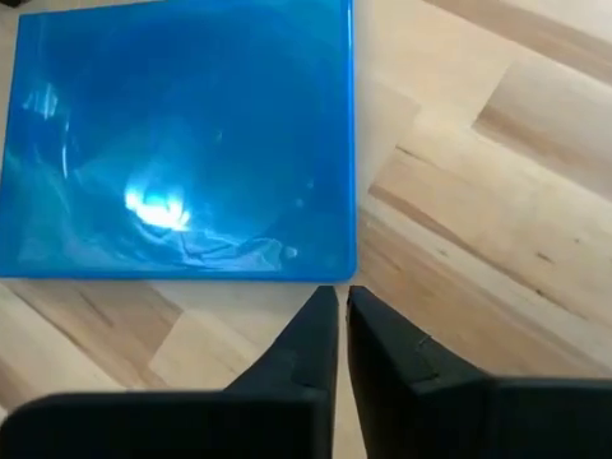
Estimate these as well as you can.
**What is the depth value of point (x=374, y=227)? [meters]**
0.18 meters.

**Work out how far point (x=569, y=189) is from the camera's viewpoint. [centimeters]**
17 centimeters.

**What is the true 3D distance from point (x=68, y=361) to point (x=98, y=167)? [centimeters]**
9 centimeters.

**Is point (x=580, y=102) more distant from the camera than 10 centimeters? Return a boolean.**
True

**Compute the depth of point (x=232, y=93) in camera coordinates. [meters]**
0.19 meters.

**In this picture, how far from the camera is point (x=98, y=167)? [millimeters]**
190 millimeters.

